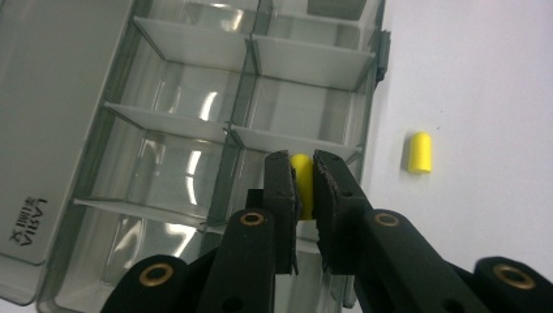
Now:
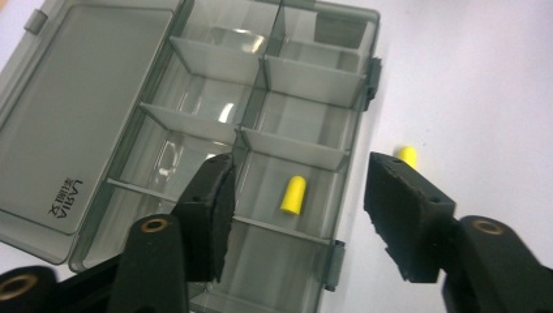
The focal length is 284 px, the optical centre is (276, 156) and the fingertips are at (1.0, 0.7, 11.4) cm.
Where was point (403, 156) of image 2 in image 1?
[416, 142]
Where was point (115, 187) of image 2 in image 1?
[86, 207]
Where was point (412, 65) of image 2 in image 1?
[421, 37]
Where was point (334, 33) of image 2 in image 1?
[330, 3]
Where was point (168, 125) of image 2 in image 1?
[144, 125]
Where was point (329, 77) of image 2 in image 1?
[330, 57]
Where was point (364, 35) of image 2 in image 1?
[366, 5]
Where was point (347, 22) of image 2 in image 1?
out of view
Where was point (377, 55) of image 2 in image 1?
[385, 28]
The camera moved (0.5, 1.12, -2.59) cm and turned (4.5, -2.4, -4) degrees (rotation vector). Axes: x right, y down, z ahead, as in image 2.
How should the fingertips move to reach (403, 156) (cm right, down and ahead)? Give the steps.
Same point in image 1: (416, 142)
Lens distortion: small
With the camera's turn undone = (416, 142) rotated by (-4.5, 2.4, 4) degrees = (431, 175)
Shift in x = 431 - 403 = 28 px
Pixels from centre = 431 - 276 = 155 px
Depth = (focal length * move right - pixels from centre * move ahead) / shift = (284 * 0.5 - 155 * (-2.59)) / 28 = (142 - (-401.45)) / 28 = 543.45 / 28 = 19.4 cm
Right of the camera = (x - centre x) * depth / focal length = (403 - 276) * 19.4 / 284 = 8.7 cm
Down from the camera = (y - centre y) * depth / focal length = (156 - 156) * 19.4 / 284 = 0.0 cm
Offset = (right, down, depth) - fingertips = (8.7, 0.0, 19.4) - (1.0, 0.7, 11.4) = (7.7, -0.7, 8.0) cm
Between the fingers? no
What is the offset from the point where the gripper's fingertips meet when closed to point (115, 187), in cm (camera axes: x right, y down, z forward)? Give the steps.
Same point in image 1: (86, 207)
Lens distortion: small
With the camera's turn undone = (86, 207) rotated by (-4.5, 2.4, 4) degrees = (96, 216)
Shift in y = 216 - 187 = 29 px
Pixels from centre = 216 - 156 = 60 px
Depth = (focal length * move down - pixels from centre * move ahead) / shift = (284 * 1.12 - 60 * (-2.59)) / 29 = (318.08 - (-155.4)) / 29 = 473.48 / 29 = 16.3 cm
Right of the camera = (x - centre x) * depth / focal length = (115 - 276) * 16.3 / 284 = -9.2 cm
Down from the camera = (y - centre y) * depth / focal length = (187 - 156) * 16.3 / 284 = 1.8 cm
Offset = (right, down, depth) - fingertips = (-9.2, 1.8, 16.3) - (1.0, 0.7, 11.4) = (-10.2, 1.1, 4.9) cm
Between the fingers? no
